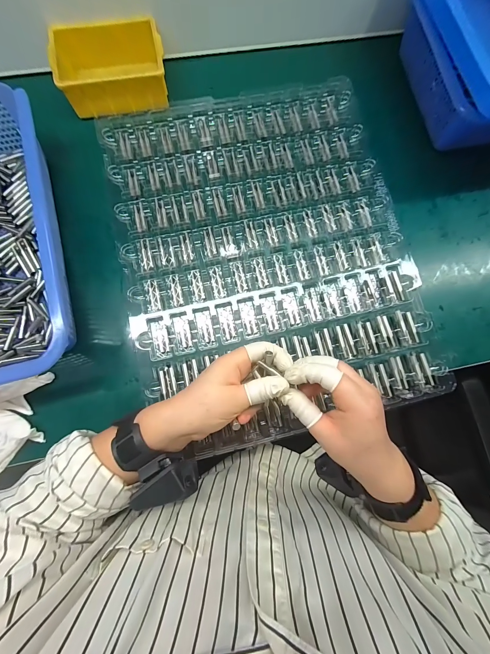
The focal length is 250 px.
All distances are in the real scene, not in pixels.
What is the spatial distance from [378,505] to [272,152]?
47.4 cm

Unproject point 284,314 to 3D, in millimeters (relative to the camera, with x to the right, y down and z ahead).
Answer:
(55, -17, 348)

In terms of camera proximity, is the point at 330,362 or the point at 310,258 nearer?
the point at 330,362

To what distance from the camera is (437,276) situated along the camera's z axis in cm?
37.6

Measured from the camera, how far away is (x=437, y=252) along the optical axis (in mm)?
384

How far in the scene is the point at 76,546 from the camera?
23.4 cm

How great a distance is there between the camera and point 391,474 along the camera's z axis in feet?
0.73

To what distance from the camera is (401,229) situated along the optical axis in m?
0.38

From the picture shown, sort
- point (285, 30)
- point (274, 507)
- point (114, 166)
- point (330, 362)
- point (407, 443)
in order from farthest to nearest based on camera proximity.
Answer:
point (285, 30)
point (407, 443)
point (114, 166)
point (274, 507)
point (330, 362)

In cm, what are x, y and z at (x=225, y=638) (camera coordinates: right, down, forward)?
(-1.4, 22.2, 17.6)

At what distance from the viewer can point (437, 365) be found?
332mm

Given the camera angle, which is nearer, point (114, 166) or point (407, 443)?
point (114, 166)

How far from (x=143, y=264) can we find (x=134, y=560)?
324 mm

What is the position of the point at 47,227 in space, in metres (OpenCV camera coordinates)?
(-0.213, -0.107, 0.272)

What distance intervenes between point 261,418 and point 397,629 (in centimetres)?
19.2

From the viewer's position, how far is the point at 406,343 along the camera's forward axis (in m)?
0.34

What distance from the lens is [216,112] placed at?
0.38 m

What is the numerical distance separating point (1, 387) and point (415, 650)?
447mm

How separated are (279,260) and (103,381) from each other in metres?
0.29

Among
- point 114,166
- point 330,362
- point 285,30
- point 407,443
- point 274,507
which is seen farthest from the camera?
point 285,30

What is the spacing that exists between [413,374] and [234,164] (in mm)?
394

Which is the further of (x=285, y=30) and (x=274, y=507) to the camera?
(x=285, y=30)

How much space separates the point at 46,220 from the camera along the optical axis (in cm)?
27.5
